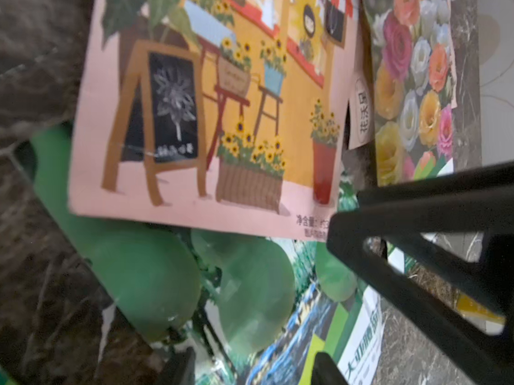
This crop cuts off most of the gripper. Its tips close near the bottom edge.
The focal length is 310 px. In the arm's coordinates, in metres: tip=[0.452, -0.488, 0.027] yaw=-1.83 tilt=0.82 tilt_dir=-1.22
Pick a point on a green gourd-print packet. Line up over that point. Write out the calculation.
Green gourd-print packet: at (240, 293)
Going straight down, the gripper lands at: (221, 351)
Gap right in the picture ≈ 0.008 m
Gap up in the picture ≈ 0.018 m
Picture right, in the arm's axes = (cos(yaw), sin(yaw)) = (cos(-1.83), sin(-1.83)) = (-0.256, -0.967)
Picture up, in the arm's axes = (-sin(yaw), cos(yaw)) = (0.967, -0.256)
Move = gap right * picture right + gap up * picture up = 0.008 * (-0.256, -0.967) + 0.018 * (0.967, -0.256) = (0.015, -0.012) m
Target = tip + move = (0.452, -0.488) + (0.015, -0.012) = (0.467, -0.500) m
Length of the move = sqrt(0.015^2 + (-0.012)^2) = 0.019 m
Lined up before moving (within 0.02 m)? 0.019 < 0.02, so yes
